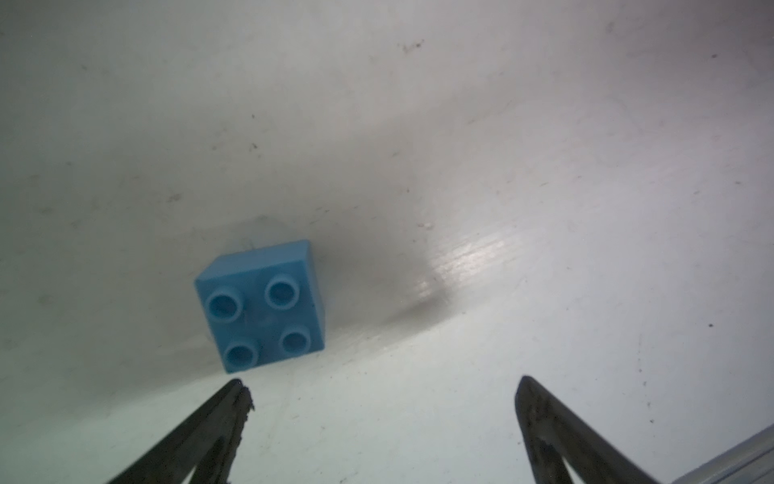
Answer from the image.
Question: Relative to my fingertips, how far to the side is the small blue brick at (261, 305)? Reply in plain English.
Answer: The sideways correction needed to align the end effector with the small blue brick at (261, 305) is 3.6 cm left.

